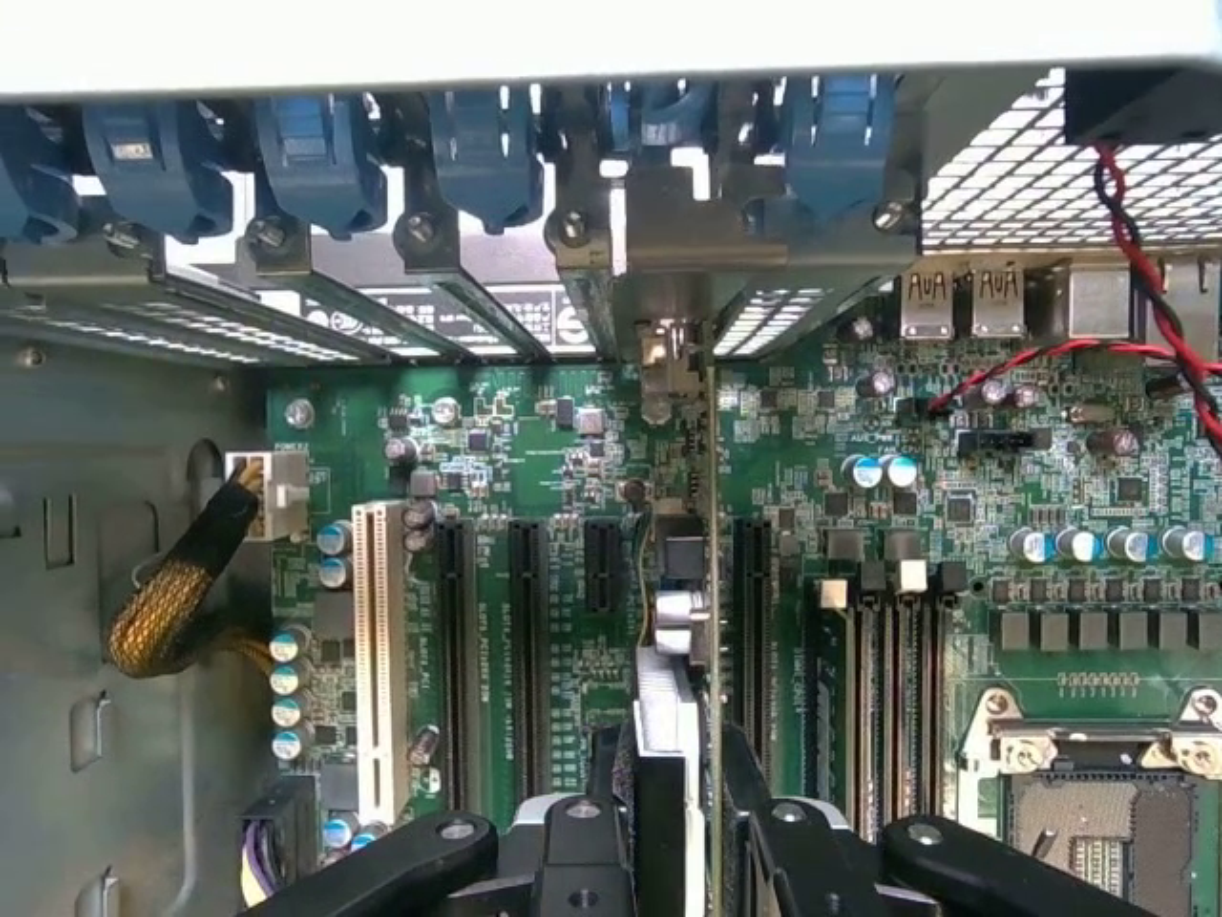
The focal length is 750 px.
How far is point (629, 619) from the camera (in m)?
0.211
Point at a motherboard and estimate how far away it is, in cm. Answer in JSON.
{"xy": [955, 499], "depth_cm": 20.5}
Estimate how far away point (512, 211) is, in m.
0.091
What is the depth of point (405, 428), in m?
0.212
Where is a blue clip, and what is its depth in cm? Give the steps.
Pixel: (476, 151)
Opposite edges: (437, 166), (534, 155)
Size in pixels = √((534 − 437)² + (166 − 155)²) = 98 px
Physical size ≈ 1.1 cm
Depth = focal length × physical size / size in pixels = 750 × 1.1 / 98 = 8.4 cm
